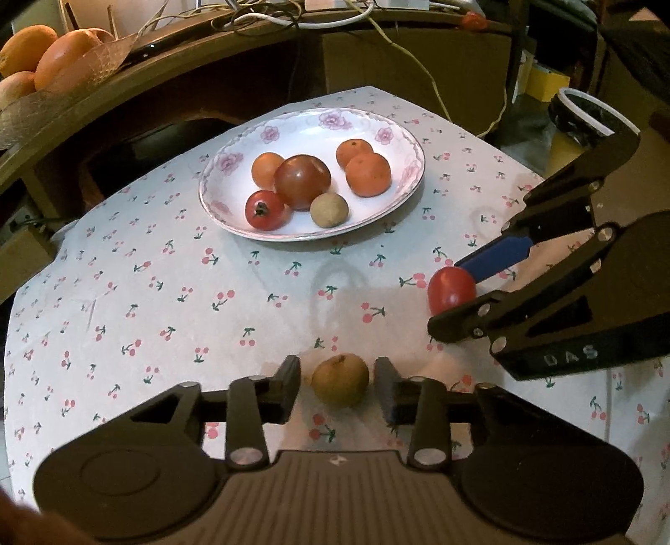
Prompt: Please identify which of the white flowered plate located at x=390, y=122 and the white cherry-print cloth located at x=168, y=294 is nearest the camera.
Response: The white cherry-print cloth

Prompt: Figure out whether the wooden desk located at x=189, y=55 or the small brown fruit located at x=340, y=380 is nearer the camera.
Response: The small brown fruit

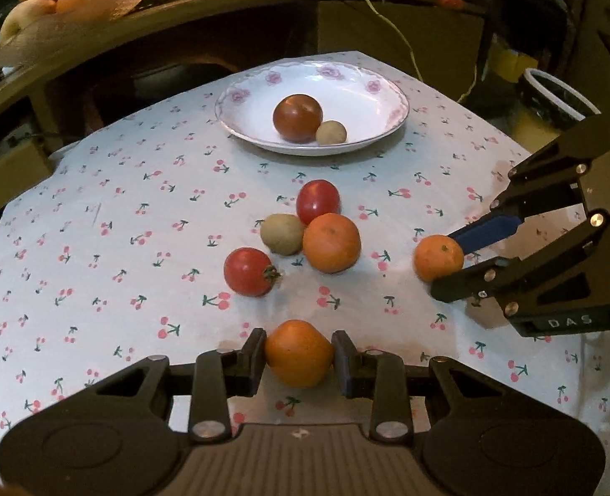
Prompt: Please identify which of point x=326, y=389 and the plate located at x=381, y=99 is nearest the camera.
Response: Point x=326, y=389

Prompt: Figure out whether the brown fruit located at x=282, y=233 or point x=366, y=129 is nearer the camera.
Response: The brown fruit located at x=282, y=233

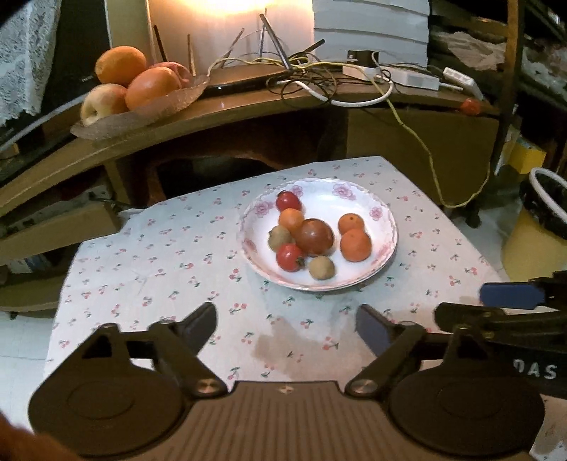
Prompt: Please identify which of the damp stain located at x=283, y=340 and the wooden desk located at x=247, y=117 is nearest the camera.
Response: The damp stain

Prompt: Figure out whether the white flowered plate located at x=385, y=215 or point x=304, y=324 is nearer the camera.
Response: Point x=304, y=324

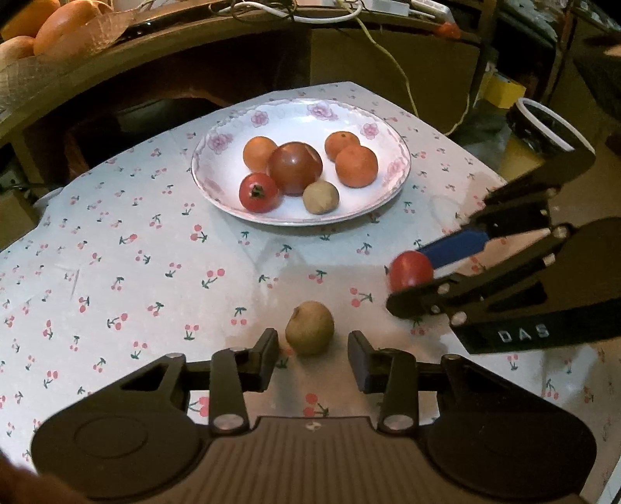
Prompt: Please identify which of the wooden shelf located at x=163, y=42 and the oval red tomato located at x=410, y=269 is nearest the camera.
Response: The oval red tomato

